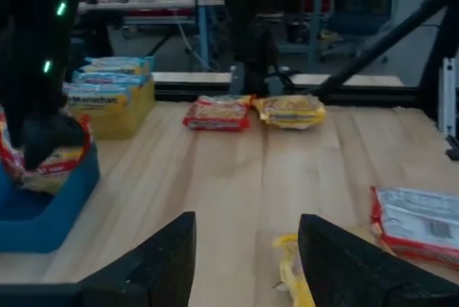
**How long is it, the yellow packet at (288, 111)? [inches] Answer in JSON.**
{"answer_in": 5.0}

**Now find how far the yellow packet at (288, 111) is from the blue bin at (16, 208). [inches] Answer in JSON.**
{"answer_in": 19.1}

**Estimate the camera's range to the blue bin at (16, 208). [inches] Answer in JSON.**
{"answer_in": 18.0}

